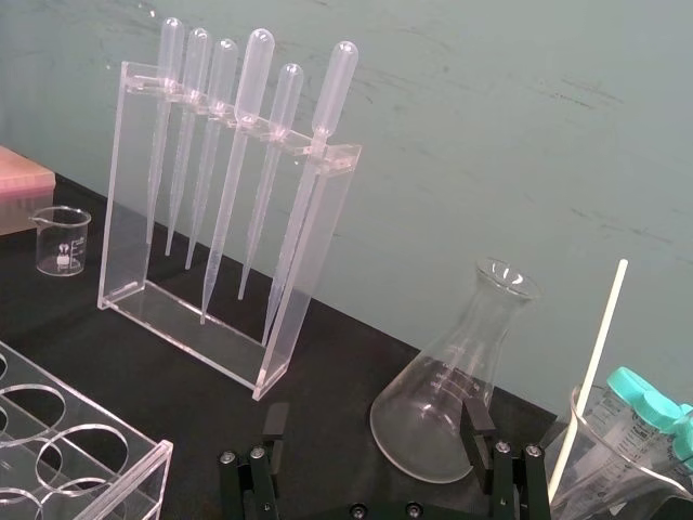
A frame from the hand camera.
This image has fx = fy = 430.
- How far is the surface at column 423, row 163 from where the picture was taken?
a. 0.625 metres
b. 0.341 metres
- a.
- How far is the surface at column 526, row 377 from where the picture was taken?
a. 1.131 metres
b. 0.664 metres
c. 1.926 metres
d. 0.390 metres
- b.
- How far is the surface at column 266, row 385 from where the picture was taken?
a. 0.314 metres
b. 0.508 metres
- a.
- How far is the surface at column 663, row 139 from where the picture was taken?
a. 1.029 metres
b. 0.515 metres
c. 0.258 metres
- b.
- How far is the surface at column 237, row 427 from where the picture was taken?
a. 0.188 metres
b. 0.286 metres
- b.
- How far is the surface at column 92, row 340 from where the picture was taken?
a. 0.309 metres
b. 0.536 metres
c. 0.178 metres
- a.
